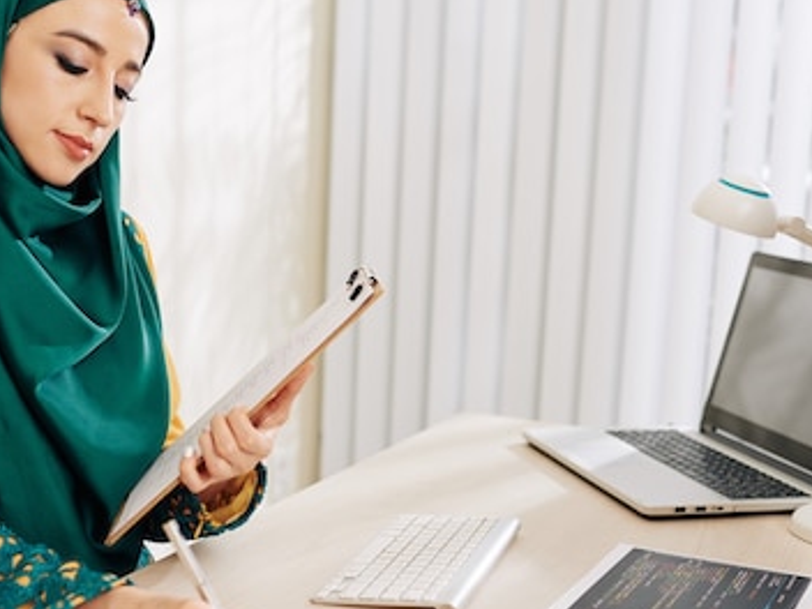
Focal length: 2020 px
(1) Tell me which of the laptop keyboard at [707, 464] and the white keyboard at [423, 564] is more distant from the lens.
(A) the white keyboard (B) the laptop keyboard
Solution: (B)
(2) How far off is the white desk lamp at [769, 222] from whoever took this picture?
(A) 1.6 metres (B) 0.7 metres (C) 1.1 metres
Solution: (A)
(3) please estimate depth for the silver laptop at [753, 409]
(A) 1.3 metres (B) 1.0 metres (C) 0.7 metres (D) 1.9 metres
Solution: (D)
